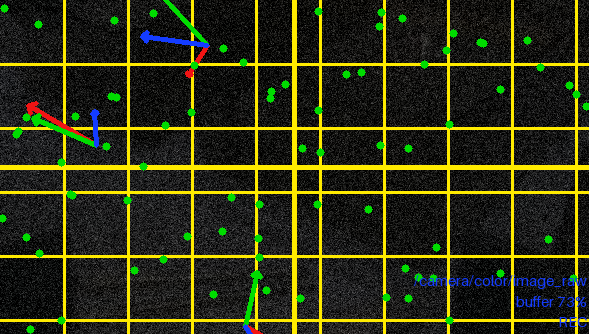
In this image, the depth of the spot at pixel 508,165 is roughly 312 mm.
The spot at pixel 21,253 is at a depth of 86 mm.
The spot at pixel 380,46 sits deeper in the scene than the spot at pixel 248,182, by 140 mm.
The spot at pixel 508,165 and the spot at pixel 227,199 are 140 mm apart.
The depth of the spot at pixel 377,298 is 262 mm.
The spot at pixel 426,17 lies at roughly 513 mm from the camera.
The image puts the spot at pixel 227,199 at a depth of 334 mm.
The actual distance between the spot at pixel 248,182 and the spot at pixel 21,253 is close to 255 mm.
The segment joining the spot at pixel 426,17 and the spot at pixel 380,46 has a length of 57 mm.
